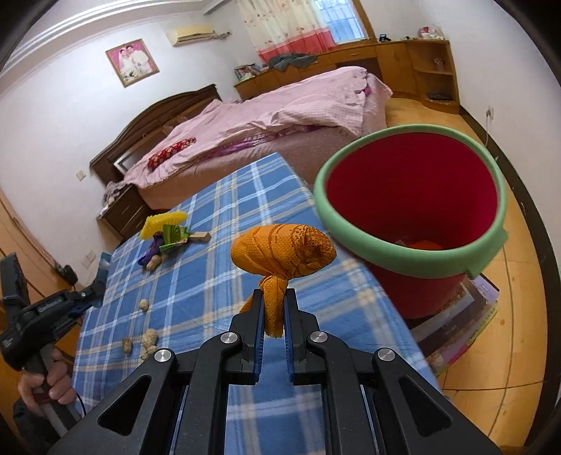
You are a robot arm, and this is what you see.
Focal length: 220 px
The spot at pixel column 102, row 209 lies at roughly 150.2 centimeters from the camera.
Going straight from the spot at pixel column 358, row 122 to the spot at pixel column 310, row 84 covers 108.1 centimeters.
Measured from the camera, the spot at pixel column 98, row 170 is 151.7 centimeters away.
From the viewpoint of this photo, the spot at pixel column 111, row 296 is 34.0 centimeters away.
